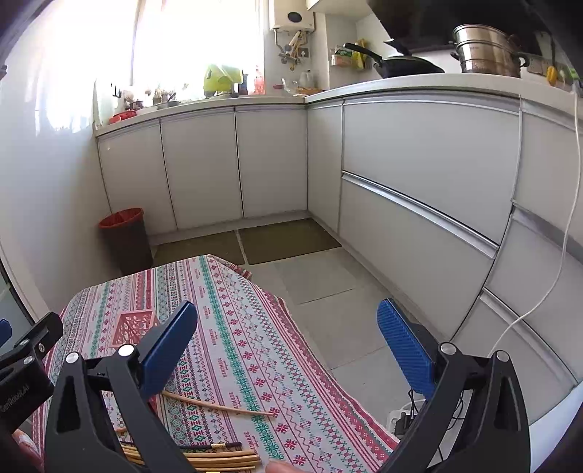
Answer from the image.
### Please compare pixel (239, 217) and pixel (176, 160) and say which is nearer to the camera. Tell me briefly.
Pixel (176, 160) is closer.

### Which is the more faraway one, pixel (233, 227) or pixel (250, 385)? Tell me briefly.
The farther one is pixel (233, 227).

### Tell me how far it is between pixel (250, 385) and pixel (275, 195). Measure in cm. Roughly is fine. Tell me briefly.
Close to 112 centimeters.

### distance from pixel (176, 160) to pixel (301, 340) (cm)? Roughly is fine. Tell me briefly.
That's roughly 106 centimeters.

